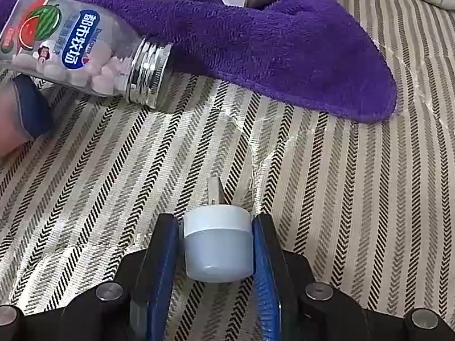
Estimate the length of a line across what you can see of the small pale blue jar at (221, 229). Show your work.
True size ~ 2.2 cm
Endpoints: (183, 229), (251, 229)
Size in pixels = 251 - 183 = 68 px
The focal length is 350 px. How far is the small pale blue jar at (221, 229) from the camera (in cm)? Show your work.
Distance from the camera = focal length * true size / size in pixels = 350 * 2.2 / 68 = 11.3 cm
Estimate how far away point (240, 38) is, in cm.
14.4
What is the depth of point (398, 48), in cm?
18.8
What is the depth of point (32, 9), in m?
0.135
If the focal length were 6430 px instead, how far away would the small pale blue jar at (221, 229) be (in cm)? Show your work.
Distance from the camera = focal length * true size / size in pixels = 6430 * 2.2 / 68 = 208.0 cm
